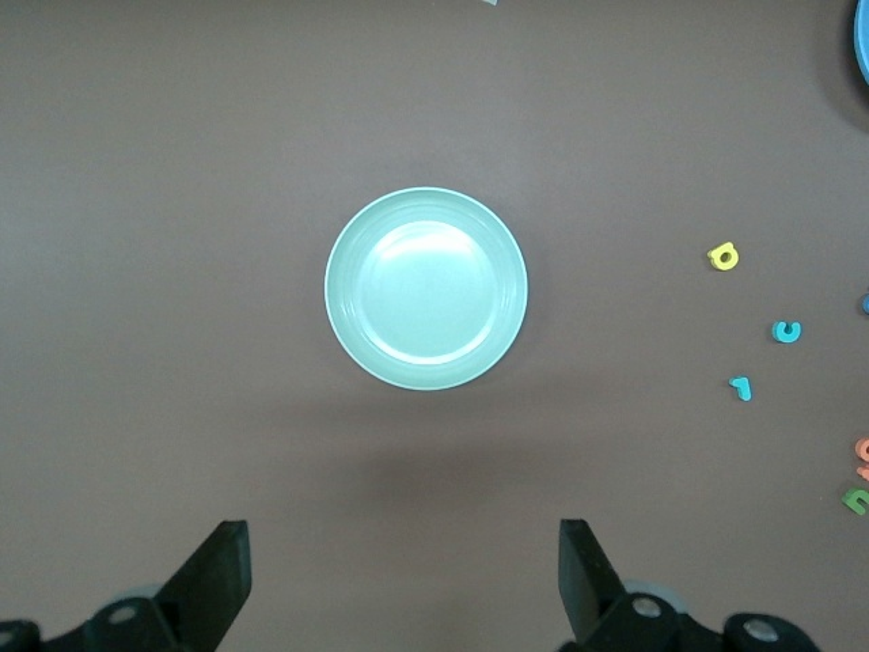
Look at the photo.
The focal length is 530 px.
- Cam-frame gripper up/down to face the green plate at (424, 287): up
- fingertip approach offset of the green plate at (424, 287) (cm): 37.4
